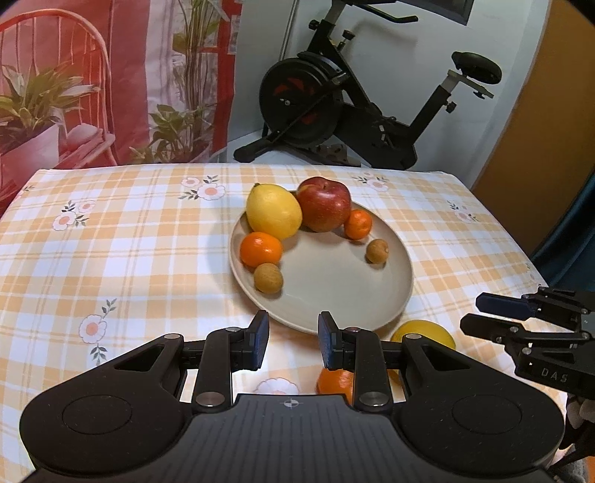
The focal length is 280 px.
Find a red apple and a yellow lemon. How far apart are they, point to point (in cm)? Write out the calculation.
Red apple: pixel (325, 200), depth ≈ 28.8 cm
Yellow lemon: pixel (273, 212), depth ≈ 27.1 cm
Gap in the image plane ≈ 5.5 cm
Depth gap = 28.8 - 27.1 = 1.7 cm
Distance = √(gap in the image plane² + depth gap²) = √(5.5² + 1.7²) = 5.8 cm
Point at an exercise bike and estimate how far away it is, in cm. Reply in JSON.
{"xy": [304, 108], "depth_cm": 119.2}
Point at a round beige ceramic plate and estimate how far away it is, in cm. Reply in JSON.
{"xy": [327, 272], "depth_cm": 29.0}
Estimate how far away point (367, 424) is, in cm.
5.1
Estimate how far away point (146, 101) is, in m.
0.56
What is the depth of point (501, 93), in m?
0.84
